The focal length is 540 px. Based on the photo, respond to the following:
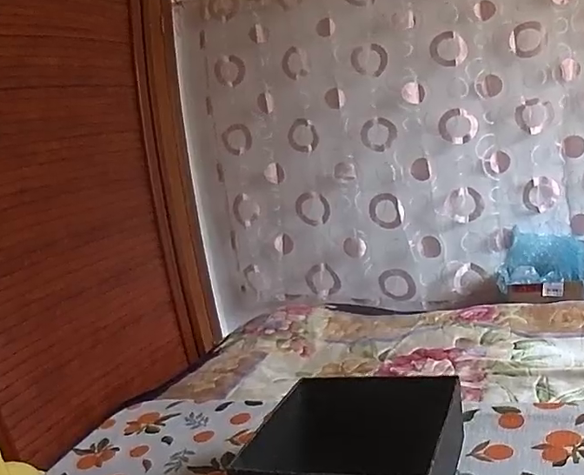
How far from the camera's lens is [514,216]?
202.9 centimetres

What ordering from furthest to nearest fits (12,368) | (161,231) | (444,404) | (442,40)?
(442,40), (161,231), (12,368), (444,404)

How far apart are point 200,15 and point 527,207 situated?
1713mm

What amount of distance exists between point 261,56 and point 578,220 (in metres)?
1.509

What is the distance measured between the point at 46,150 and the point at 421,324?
1.074 metres

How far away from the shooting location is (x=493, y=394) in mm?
983

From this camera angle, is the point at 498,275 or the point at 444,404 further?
the point at 498,275

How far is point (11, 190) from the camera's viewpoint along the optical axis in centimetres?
102.3

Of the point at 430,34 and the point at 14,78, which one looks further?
the point at 430,34

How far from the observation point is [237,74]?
2.366m

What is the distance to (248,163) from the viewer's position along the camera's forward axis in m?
2.414

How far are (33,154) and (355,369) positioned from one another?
920mm

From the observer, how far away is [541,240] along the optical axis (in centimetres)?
197.6

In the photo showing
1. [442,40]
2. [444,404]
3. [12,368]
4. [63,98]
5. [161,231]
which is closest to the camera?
[444,404]

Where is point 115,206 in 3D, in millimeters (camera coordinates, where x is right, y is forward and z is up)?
(-449, 1319, 98)

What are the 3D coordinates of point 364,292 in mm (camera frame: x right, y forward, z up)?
(315, 2312, -240)

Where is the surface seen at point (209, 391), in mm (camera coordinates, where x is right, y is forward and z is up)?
(-191, 1162, -334)

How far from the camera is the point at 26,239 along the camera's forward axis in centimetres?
105.2

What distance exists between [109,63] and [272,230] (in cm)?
126.1

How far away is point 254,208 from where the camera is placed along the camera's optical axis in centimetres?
244.1

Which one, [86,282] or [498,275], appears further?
[498,275]

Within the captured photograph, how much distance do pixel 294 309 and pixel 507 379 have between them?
763mm

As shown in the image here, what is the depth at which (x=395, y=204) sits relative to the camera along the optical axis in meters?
2.189
